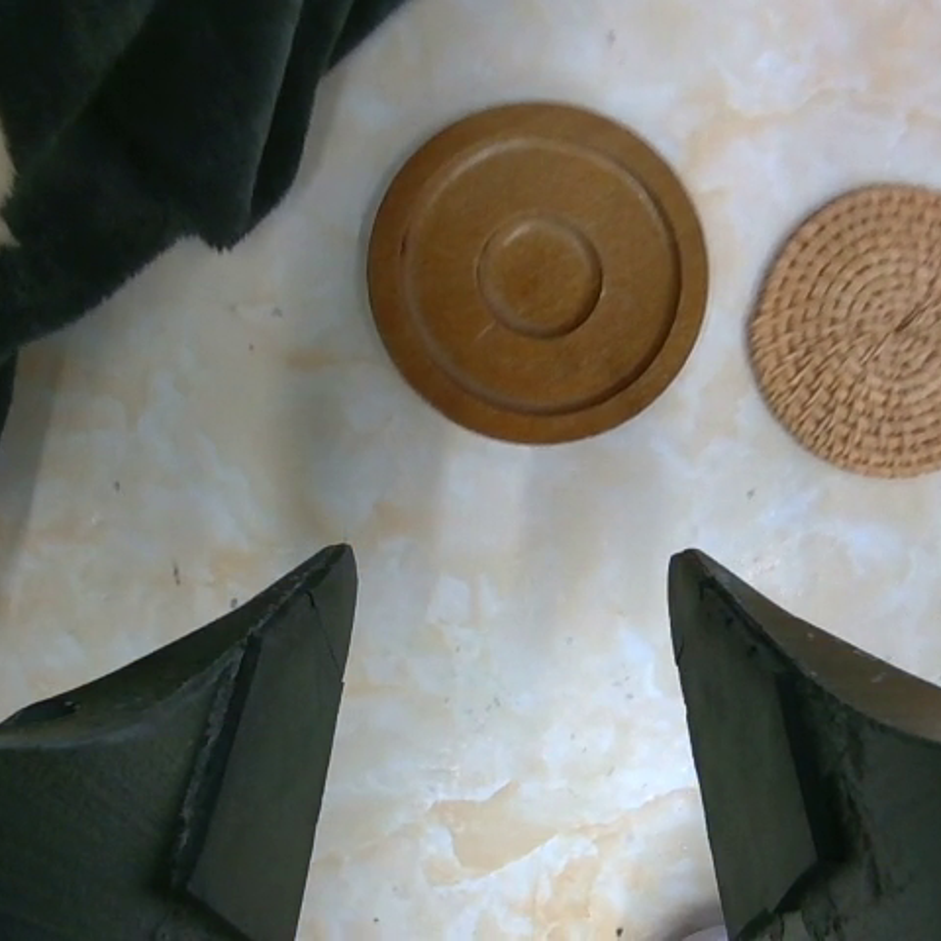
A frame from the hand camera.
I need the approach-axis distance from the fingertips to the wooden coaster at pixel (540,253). 13.3 cm
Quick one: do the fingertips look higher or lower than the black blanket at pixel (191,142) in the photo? lower
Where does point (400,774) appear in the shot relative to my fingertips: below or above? below
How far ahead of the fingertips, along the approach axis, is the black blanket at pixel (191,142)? 9.2 cm
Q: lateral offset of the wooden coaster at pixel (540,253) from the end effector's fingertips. right by 0.8 cm
